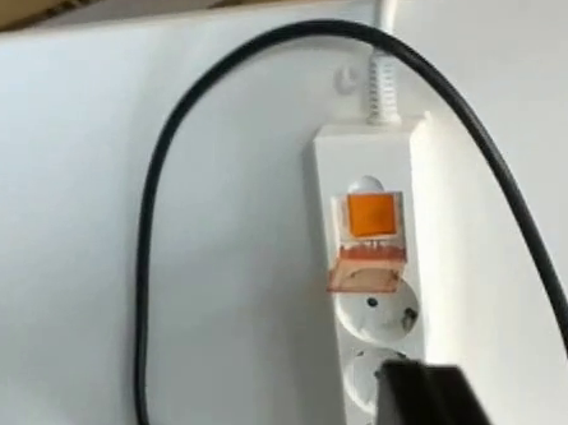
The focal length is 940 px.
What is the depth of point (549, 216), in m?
0.441
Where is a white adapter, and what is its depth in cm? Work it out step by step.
Location: (381, 204)
Edges: (329, 283), (443, 269)
Size in the image = √((443 - 329)² + (283 - 269)²) = 115 px
Actual size ≈ 5.6 cm
Distance from the camera = focal length × actual size / size in the image = 940 × 5.6 / 115 = 45.8 cm
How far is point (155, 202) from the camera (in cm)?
50.4
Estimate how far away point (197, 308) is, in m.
0.531
